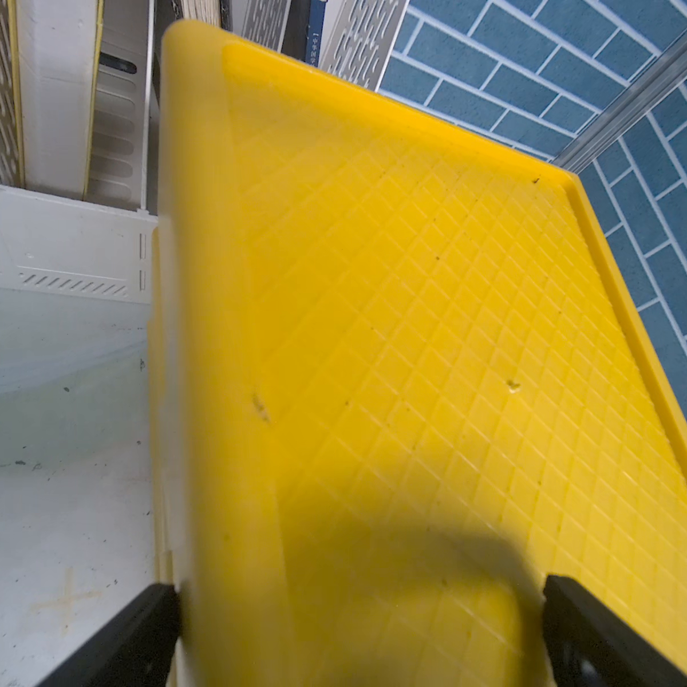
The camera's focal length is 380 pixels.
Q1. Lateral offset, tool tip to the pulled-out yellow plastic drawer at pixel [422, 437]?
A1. Right: 15 mm

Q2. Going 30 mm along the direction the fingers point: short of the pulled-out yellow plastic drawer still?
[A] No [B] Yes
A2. [A]

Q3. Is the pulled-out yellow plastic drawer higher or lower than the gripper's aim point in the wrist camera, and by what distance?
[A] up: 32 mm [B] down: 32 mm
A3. [A]

